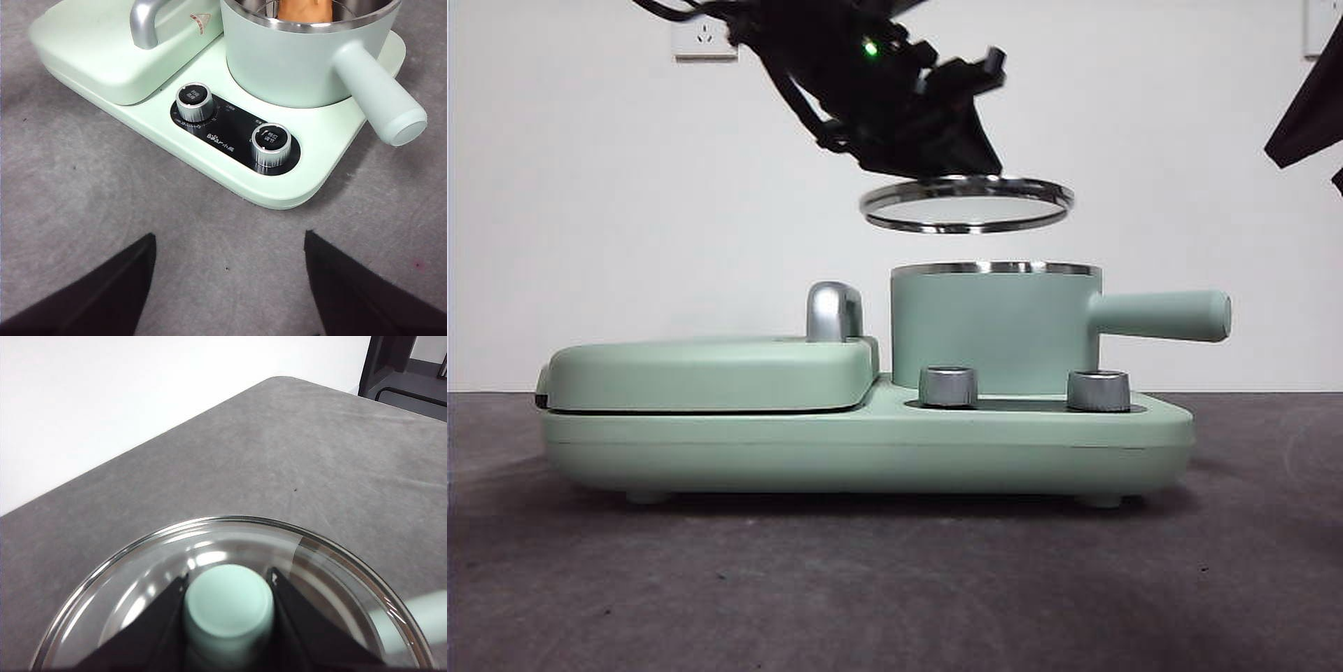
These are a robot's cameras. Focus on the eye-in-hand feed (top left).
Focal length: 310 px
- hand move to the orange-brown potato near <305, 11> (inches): right 3, then up 4, then forward 10
